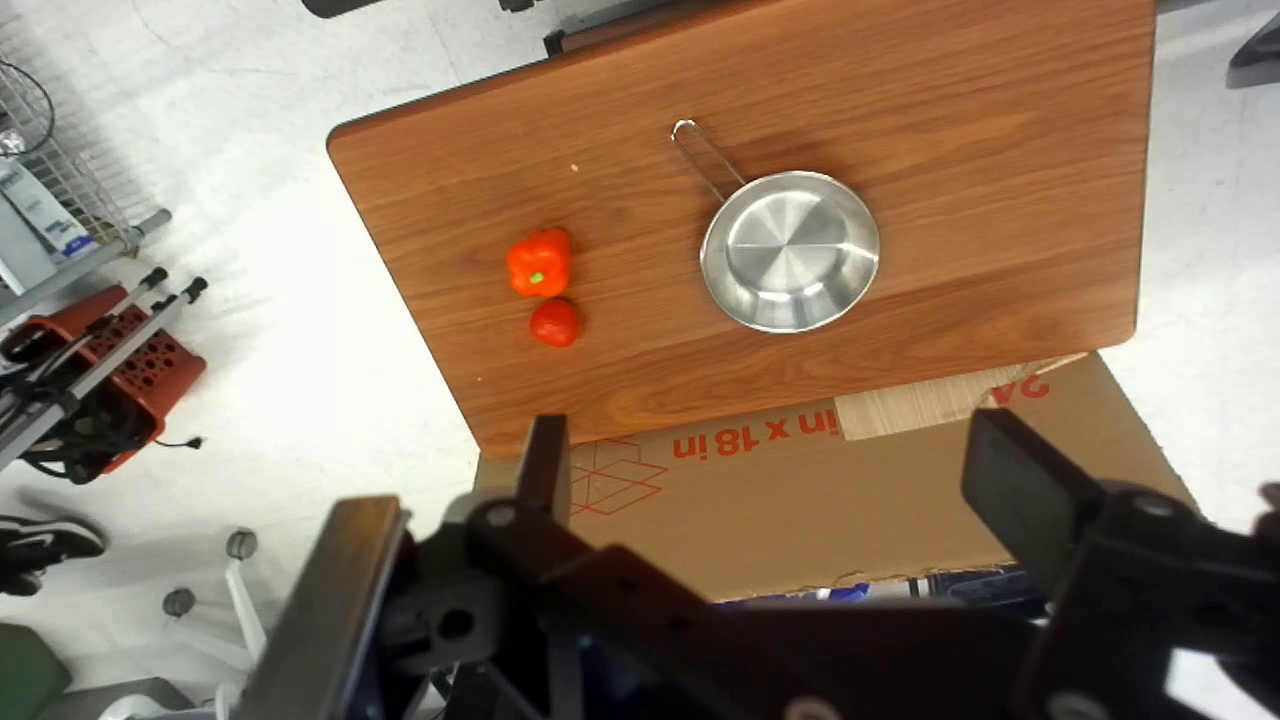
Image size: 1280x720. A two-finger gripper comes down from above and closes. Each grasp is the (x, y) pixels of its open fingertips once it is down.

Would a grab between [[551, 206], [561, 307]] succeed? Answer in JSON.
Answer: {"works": true}

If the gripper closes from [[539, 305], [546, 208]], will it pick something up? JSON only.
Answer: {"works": true}

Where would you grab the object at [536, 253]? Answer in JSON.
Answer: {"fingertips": [[501, 239], [582, 277]]}

